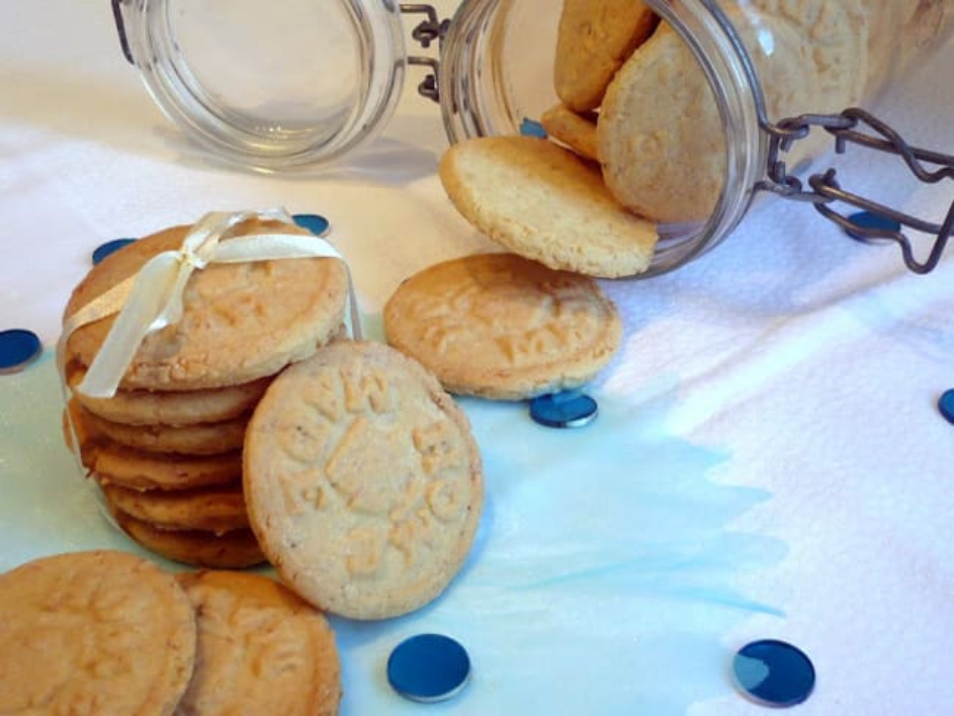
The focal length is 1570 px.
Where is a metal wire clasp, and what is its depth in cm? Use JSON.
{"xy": [837, 194], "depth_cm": 39.9}
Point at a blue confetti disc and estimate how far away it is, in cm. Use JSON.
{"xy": [429, 668], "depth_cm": 35.3}
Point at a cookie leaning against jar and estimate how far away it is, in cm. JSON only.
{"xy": [361, 481], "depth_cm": 36.7}
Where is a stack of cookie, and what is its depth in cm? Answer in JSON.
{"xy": [195, 392], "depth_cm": 35.9}
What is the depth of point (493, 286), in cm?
45.2
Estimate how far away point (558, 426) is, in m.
0.42
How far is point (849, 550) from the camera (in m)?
0.39
